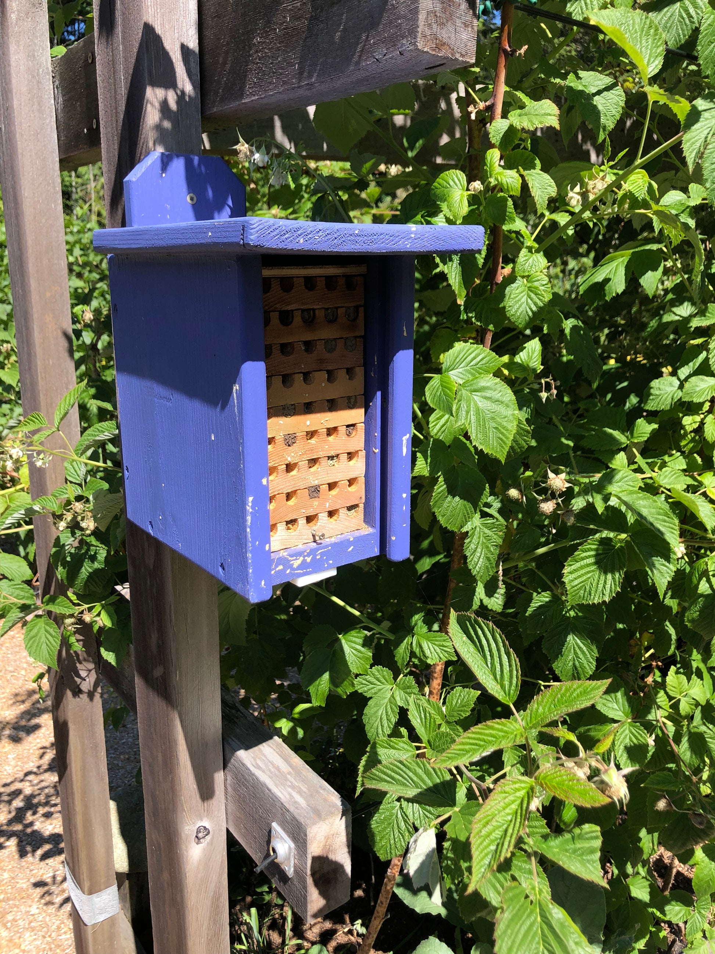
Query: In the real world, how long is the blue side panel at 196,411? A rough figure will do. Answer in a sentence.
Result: End to end, the blue side panel at 196,411 spans about 23 cm.
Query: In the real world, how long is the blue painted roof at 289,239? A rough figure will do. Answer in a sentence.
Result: End to end, the blue painted roof at 289,239 spans about 24 cm.
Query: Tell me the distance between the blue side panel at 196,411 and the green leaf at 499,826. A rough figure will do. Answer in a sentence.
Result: The vector from the blue side panel at 196,411 to the green leaf at 499,826 has a length of 34 cm.
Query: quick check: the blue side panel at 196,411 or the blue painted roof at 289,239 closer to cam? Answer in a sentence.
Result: The blue side panel at 196,411 and the blue painted roof at 289,239 differ in depth, and the closer of them is the blue painted roof.
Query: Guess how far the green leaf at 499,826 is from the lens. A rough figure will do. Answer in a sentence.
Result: Along the camera's viewing axis, the green leaf at 499,826 is 77 cm out.
